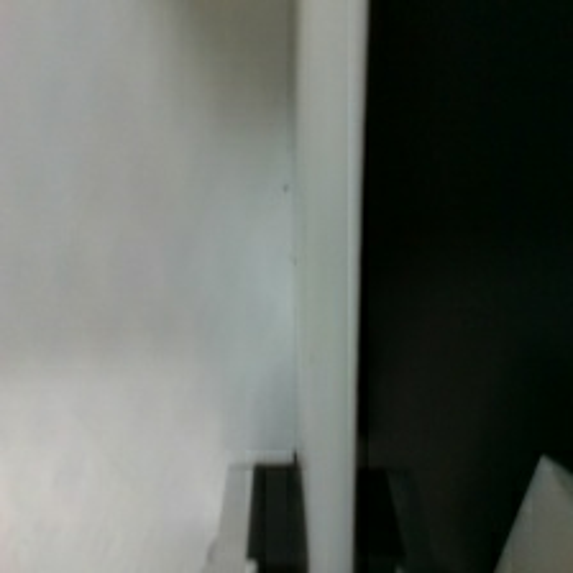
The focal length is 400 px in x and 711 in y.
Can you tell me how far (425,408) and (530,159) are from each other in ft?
0.12

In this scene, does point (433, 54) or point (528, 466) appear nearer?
point (433, 54)

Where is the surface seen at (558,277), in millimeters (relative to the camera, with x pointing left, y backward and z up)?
(-60, -91, 1)

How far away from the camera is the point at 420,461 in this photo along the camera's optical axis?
3.85 inches

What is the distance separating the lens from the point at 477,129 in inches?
3.28

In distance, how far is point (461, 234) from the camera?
8.7cm

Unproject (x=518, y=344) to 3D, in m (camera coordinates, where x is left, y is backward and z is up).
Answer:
(-0.052, -0.093, -0.008)

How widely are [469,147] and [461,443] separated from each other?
0.132 ft

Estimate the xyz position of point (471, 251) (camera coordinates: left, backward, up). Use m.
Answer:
(-0.039, -0.088, 0.004)

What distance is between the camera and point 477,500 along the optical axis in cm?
10.1

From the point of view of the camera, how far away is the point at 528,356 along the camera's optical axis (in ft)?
0.31

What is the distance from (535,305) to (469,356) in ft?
0.05

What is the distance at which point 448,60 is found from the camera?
0.263 feet

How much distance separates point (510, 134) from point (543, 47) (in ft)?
0.04

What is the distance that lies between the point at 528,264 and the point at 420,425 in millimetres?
31

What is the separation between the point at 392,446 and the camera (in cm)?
9.6

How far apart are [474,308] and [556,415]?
28mm

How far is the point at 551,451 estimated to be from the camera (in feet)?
0.33

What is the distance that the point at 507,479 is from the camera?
100mm
